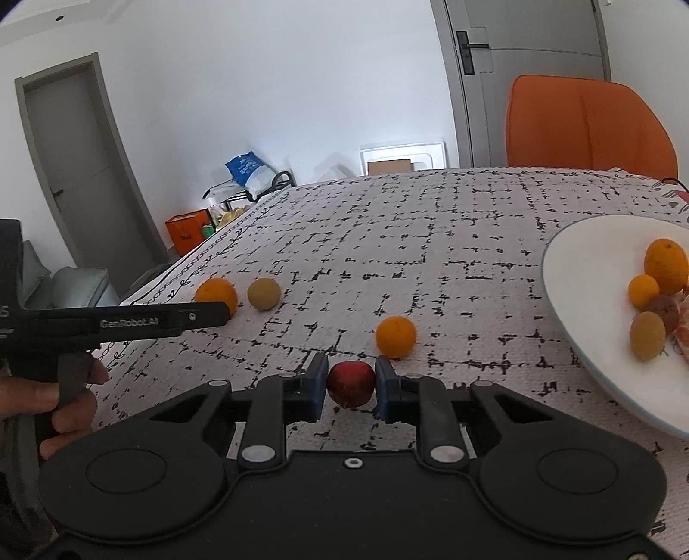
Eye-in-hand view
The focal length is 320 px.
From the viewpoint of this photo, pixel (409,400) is 9.0 centimeters away.
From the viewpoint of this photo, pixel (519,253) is 24.3 centimeters away.
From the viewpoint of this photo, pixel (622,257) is 18.1 centimeters away.
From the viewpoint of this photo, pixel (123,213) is 208.6 centimeters away.
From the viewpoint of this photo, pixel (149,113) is 185.1 centimeters away.
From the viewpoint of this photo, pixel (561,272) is 16.8 centimeters away.
